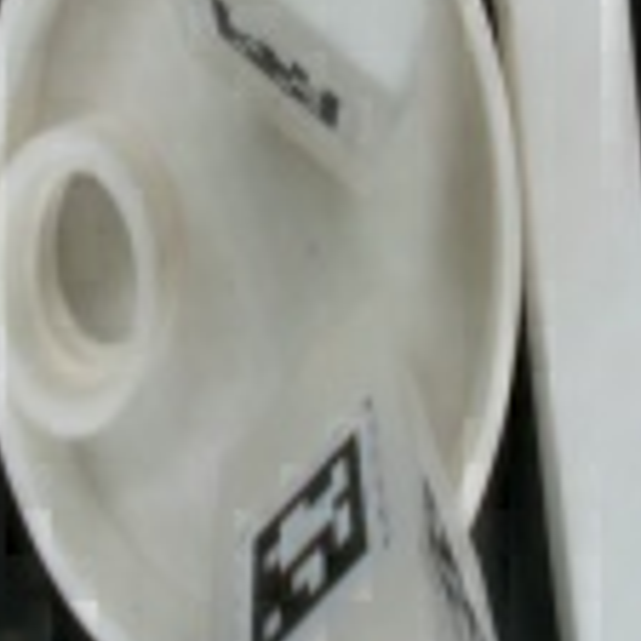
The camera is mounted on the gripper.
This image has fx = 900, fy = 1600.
What's farther from the viewpoint: point (174, 174) or point (294, 523)?
Answer:
Point (174, 174) is further.
Give an estimate of the distance between point (134, 266) and point (443, 569).
Answer:
Just about 8.9 cm.
How far from the camera would you say point (506, 180) is?
Answer:
Looks like 16.3 cm.
Point (174, 174) to point (294, 523), how far?
Answer:
Around 5.9 cm, point to point.
For this image, is point (37, 60) less than 8 cm away from the camera? Write 1 for yes and 0 for no.
Answer:
0
Do you think point (443, 569) or point (289, 409) is closer to the camera?
Answer:
Point (443, 569) is closer.
